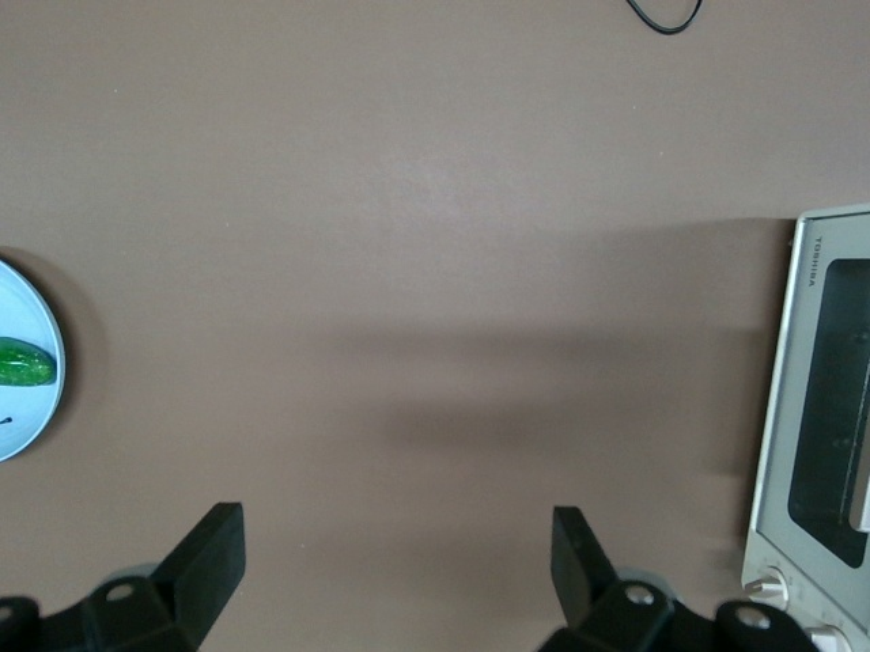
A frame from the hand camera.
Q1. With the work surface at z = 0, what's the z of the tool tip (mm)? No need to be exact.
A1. about 365 mm

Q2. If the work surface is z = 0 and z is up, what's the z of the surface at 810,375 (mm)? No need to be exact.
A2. about 68 mm

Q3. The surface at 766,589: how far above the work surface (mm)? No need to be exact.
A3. about 81 mm

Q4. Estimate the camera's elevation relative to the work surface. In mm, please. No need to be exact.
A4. about 511 mm

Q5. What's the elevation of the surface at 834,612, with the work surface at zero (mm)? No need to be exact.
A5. about 142 mm

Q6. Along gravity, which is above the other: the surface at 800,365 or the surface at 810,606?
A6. the surface at 810,606

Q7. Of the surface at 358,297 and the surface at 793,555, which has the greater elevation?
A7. the surface at 793,555

